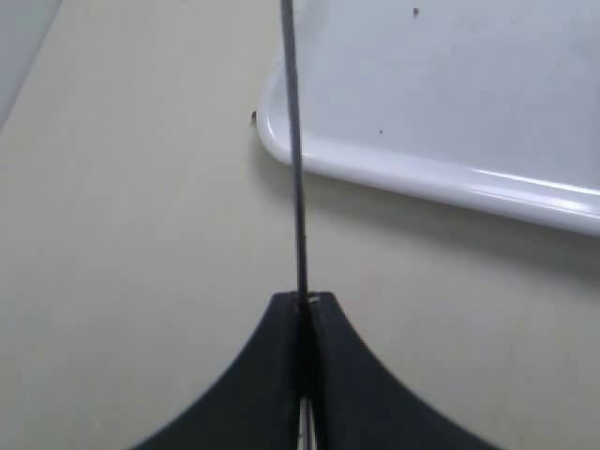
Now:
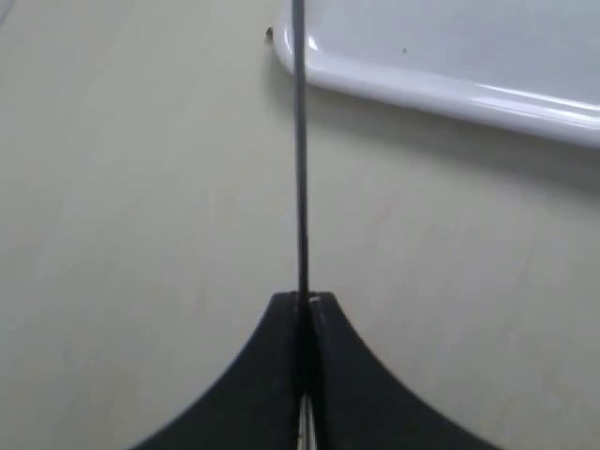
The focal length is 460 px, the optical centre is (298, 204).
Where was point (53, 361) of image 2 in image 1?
out of view
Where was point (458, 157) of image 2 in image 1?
[437, 235]
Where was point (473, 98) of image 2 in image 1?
[447, 177]
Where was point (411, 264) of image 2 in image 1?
[397, 346]
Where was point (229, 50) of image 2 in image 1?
[217, 132]
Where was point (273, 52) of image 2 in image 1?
[256, 134]
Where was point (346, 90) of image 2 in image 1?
[326, 170]
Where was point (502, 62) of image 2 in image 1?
[473, 139]
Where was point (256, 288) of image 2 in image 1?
hidden
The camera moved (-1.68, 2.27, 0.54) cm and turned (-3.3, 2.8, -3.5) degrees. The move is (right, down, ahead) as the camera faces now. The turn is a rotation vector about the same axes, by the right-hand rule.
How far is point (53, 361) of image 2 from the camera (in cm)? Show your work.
Same point in image 1: out of view, so can't triangulate
Estimated depth ≈ 21.8 cm
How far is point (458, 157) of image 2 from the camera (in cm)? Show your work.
Same point in image 1: (437, 235)
Lens distortion: small
Corrected for the turn = (437, 235) rotated by (3.3, -2.8, 3.5) degrees = (411, 216)
Shift in y = 216 - 157 = 59 px
Pixels from centre = 216 - 204 = 12 px
Depth = (focal length × move down - pixels from centre × move ahead) / shift = (460 × 2.27 - 12 × 0.54) / 59 = (1044.2 - 6.48) / 59 = 1037.72 / 59 = 17.6 cm
